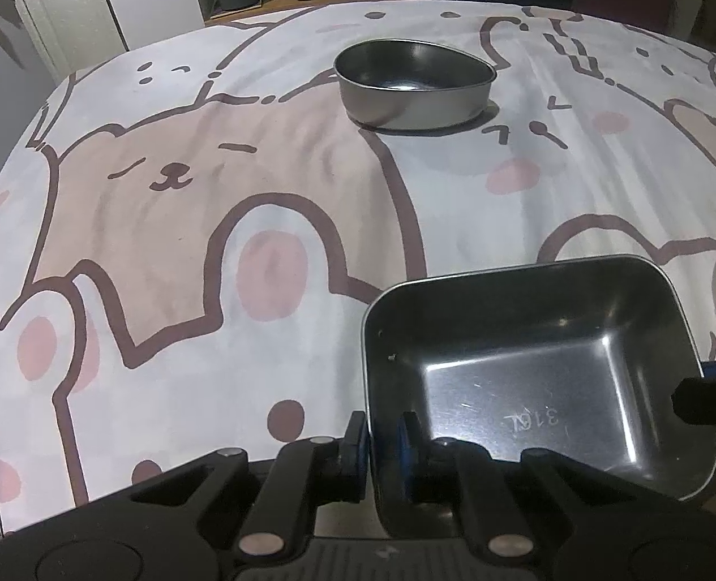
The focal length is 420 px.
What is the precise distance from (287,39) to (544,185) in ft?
1.06

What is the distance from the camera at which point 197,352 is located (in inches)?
8.72

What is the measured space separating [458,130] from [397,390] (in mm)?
213

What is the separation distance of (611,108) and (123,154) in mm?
446

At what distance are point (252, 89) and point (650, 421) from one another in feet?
1.28

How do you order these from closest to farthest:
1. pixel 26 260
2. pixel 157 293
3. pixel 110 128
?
pixel 157 293 → pixel 26 260 → pixel 110 128

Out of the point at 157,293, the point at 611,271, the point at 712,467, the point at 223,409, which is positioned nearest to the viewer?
the point at 712,467

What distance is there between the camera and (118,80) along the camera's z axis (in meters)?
0.41

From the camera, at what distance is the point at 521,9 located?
431mm

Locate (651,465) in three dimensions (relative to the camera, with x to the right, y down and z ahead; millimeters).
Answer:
(126, 74, 138)

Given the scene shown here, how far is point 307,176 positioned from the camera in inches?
11.15

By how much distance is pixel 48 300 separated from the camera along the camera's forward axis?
0.817ft

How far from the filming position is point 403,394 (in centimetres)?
18.1

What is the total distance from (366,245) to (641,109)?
324 mm

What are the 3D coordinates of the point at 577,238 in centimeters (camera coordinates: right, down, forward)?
(13.9, -3.6, 24.4)

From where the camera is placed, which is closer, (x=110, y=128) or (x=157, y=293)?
(x=157, y=293)

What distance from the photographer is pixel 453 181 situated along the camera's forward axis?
0.27m

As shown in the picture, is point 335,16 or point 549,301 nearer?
point 549,301

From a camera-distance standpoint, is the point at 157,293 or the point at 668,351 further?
the point at 157,293

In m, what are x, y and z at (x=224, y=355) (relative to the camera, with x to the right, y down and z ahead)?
(-0.073, 0.034, 0.219)

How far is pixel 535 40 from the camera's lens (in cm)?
38.5

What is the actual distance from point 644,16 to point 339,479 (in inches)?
93.90

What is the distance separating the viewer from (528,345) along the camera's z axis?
0.618 feet
